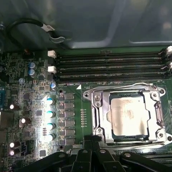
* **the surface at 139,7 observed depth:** 13 cm
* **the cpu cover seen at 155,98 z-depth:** 17 cm
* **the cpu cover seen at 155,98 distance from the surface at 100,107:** 7 cm
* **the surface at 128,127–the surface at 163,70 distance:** 9 cm
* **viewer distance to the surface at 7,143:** 16 cm
